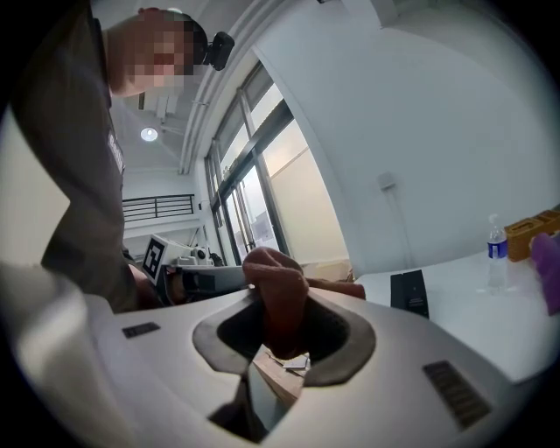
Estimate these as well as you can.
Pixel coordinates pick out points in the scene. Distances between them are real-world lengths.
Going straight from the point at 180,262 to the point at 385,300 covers 66.2 centimeters.
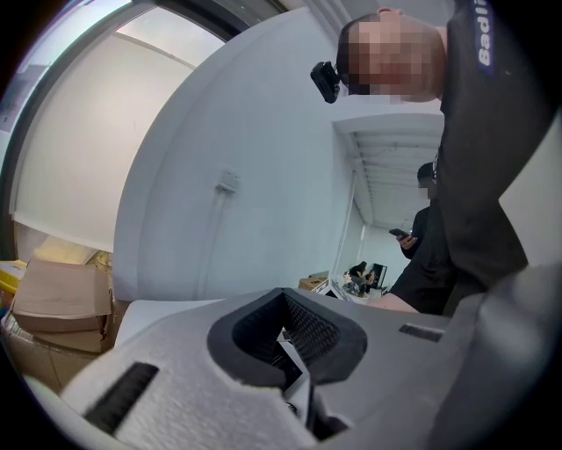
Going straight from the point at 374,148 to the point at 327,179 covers 126.6 centimeters.
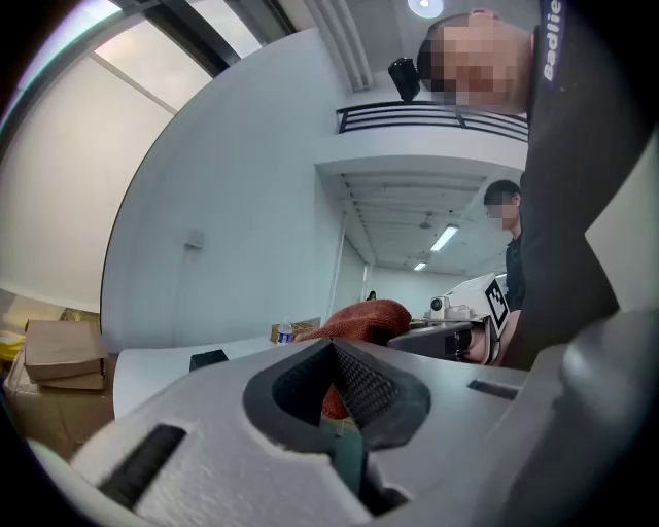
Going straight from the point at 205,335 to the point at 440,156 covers 216.2 centimeters.
